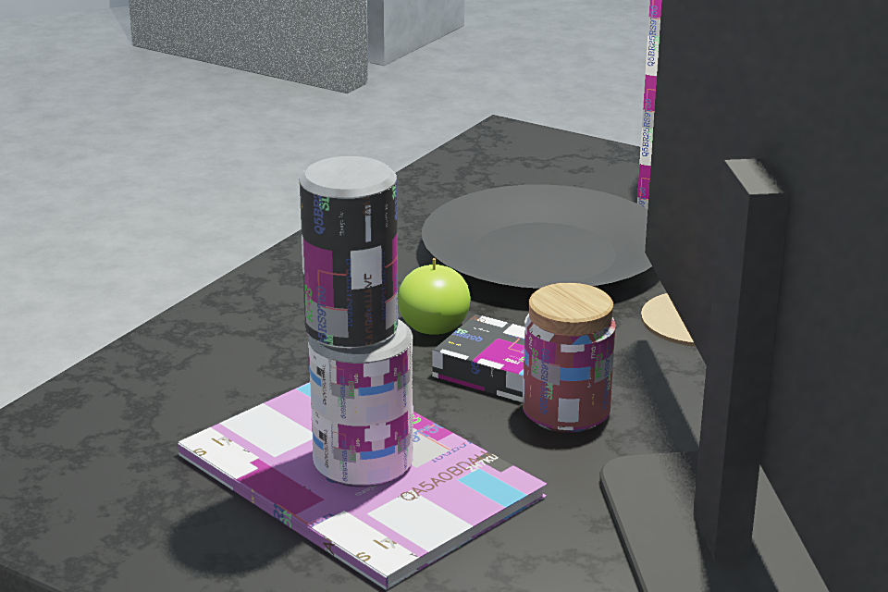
Which one is closer up, pixel 394,154 or pixel 154,33? Answer in a sentence.

Between pixel 394,154 and pixel 154,33, the one more in the foreground is pixel 394,154.

quick check: the plate at pixel 540,236 or the book at pixel 366,519 closer to cam? Answer in a sentence.

In the comparison between the plate at pixel 540,236 and the book at pixel 366,519, the closer to the camera is the book.

What is the Euclidean distance between pixel 65,247 and pixel 232,134? A rough figure will do. Answer in a sentence.

The Euclidean distance from pixel 65,247 to pixel 232,134 measures 2ft.

Quick one: depth of pixel 430,511? A rough figure will do. Answer in a sentence.

The depth at pixel 430,511 is 4ft.

i need the depth for the jar at pixel 568,357
A rough figure will do. Answer in a sentence.

The image puts the jar at pixel 568,357 at a depth of 4ft.

What's the camera's distance to pixel 47,37? A rough figure will do. Answer in a sentence.

In camera coordinates, pixel 47,37 has a depth of 14ft.

What depth would a depth sensor at the camera report for pixel 232,134? A rough figure will do. Answer in a sentence.

The depth at pixel 232,134 is 12ft.

